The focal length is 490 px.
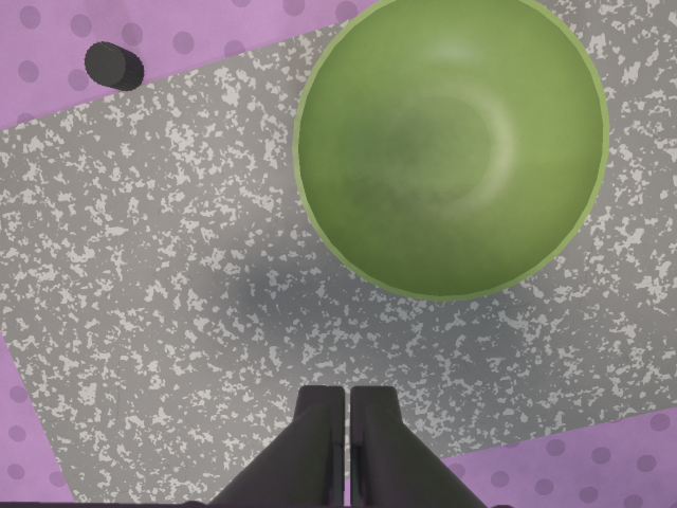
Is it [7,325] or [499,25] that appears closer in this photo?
[499,25]

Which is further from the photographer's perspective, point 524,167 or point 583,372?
point 583,372

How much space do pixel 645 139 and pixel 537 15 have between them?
10.3cm

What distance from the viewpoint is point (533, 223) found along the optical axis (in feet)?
0.86

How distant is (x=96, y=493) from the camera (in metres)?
0.34

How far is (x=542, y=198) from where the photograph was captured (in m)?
0.26

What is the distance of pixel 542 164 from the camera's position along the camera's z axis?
264 millimetres

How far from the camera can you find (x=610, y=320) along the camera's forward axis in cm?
29.4

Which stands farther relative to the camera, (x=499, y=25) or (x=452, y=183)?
(x=452, y=183)

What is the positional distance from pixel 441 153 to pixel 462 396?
15.1cm

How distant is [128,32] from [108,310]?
0.17 m

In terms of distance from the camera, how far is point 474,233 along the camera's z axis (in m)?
0.28

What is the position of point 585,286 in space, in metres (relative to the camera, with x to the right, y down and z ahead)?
(0.147, 0.019, 0.290)

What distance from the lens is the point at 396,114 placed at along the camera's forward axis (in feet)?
0.89

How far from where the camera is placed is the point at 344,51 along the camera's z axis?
0.24 metres

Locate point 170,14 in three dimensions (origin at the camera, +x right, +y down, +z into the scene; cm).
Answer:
(-9.3, -13.4, 27.2)

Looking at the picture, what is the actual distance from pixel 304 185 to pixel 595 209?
0.555ft
